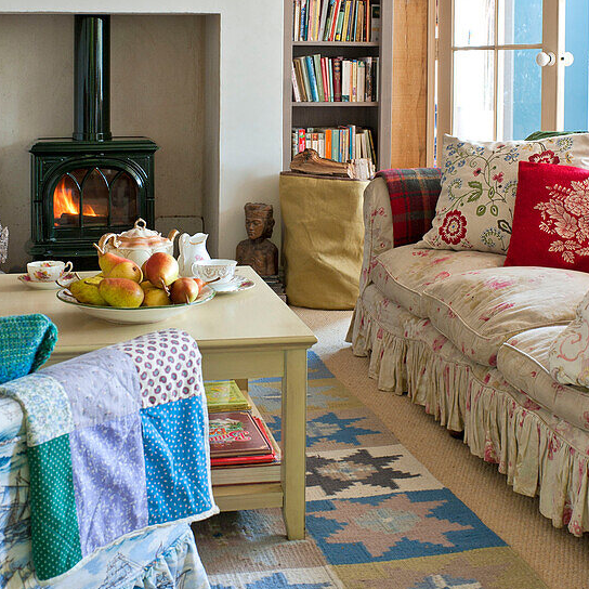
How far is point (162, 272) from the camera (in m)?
2.37
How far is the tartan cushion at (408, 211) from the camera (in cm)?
364.5
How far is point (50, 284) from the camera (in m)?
2.78
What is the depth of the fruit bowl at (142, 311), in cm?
232.2
